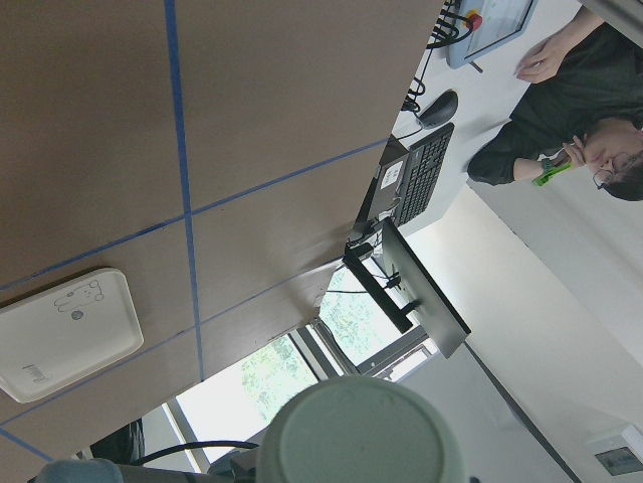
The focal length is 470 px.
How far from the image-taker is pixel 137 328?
0.84 m

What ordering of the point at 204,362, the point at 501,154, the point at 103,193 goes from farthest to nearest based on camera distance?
the point at 501,154 > the point at 204,362 > the point at 103,193

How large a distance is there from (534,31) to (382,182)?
0.51m

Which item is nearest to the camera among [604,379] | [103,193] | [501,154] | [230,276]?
[103,193]

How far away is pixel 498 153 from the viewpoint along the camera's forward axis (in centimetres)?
151.6

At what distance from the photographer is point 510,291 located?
8.330ft

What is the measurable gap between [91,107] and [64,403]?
70.5 centimetres

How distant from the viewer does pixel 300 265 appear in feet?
3.58

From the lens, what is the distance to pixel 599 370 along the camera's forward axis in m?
2.27

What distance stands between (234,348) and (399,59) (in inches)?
34.76

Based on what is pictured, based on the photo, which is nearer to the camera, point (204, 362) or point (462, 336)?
point (462, 336)

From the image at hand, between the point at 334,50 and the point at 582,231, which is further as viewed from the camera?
the point at 582,231

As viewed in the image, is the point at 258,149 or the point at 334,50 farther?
the point at 258,149

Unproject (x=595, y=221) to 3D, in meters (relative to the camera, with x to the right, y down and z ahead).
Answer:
(1.388, -0.109, 2.362)

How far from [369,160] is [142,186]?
0.45m

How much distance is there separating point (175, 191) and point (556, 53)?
1.05m

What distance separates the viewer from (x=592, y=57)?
127.1 cm

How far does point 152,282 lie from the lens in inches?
30.19

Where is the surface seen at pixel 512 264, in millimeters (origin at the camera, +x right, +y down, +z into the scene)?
(1001, 108, 2441)

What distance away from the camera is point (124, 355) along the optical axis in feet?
2.96

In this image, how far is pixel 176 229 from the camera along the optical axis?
69.7 centimetres

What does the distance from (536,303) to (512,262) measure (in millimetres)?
245

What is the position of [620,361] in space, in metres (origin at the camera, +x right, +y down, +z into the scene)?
(1.390, 0.550, 2.160)
